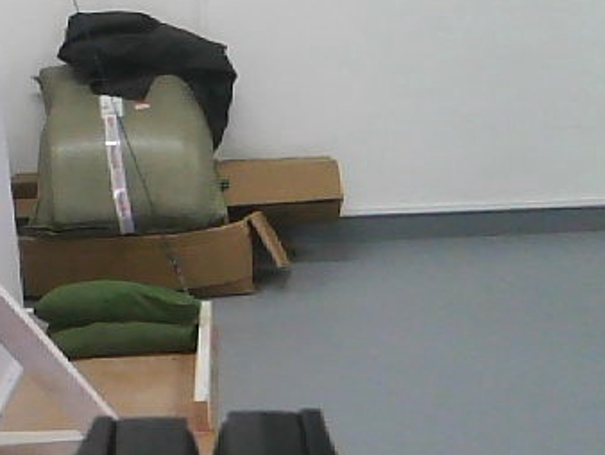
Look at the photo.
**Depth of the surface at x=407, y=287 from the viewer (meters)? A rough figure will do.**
That's 3.0 m.

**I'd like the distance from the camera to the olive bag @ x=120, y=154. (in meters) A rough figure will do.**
Roughly 2.8 m.

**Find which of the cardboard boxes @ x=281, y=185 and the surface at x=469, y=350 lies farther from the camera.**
The cardboard boxes @ x=281, y=185 is further.

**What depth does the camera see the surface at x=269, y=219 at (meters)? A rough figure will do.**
That's 3.2 m.

